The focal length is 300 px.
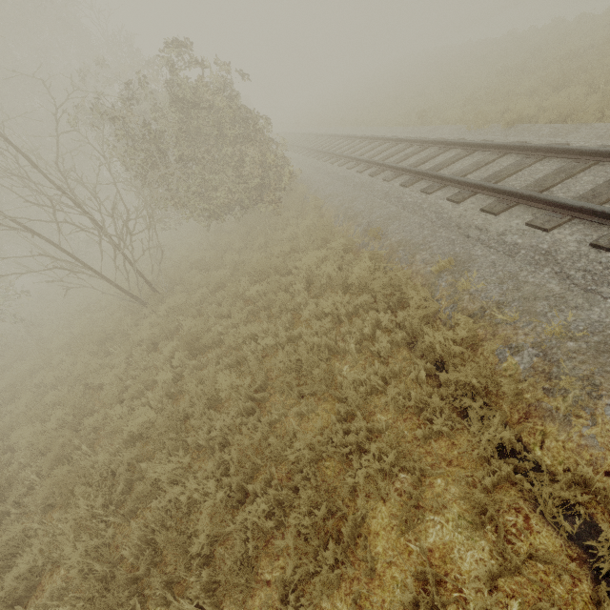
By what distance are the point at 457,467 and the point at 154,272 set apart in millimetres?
12470

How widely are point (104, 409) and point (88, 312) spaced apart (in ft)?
23.6

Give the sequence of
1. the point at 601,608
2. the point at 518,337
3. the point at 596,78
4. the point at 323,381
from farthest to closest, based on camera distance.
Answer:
the point at 596,78 → the point at 323,381 → the point at 518,337 → the point at 601,608

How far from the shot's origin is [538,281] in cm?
409

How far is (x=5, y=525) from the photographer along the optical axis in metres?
5.12

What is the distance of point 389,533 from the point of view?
10.3ft

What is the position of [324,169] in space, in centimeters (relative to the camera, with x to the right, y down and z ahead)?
(83, -579, 1299)

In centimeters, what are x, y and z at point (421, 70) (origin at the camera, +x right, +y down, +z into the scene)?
(1011, -2034, 2641)

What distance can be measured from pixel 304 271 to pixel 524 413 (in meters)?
4.97

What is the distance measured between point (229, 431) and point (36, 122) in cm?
2233

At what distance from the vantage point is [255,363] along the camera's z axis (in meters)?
5.43

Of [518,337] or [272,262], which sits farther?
[272,262]

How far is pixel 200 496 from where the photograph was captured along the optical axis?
378 cm

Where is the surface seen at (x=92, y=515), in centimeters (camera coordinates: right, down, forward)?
(-305, 302, 438)

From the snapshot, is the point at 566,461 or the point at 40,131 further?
the point at 40,131

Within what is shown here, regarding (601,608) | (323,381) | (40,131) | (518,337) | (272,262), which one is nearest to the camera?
(601,608)

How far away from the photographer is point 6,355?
11203 millimetres

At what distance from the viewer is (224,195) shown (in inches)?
396

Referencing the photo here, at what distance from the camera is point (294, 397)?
15.4 ft

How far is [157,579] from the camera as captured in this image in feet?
11.1

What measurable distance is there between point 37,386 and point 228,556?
8.89 metres

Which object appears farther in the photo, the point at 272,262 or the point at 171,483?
the point at 272,262
